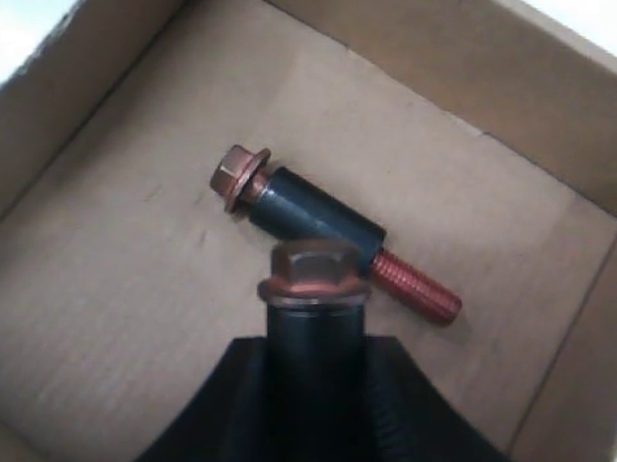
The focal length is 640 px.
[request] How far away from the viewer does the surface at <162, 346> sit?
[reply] around 18.2 cm
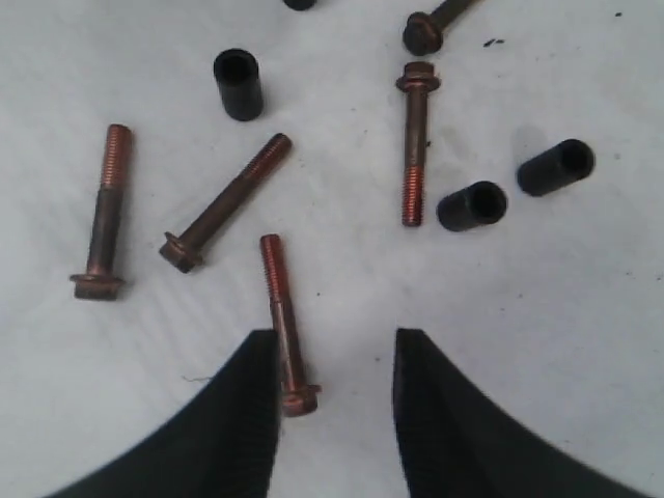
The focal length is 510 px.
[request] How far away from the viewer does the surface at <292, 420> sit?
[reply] around 21.7 cm
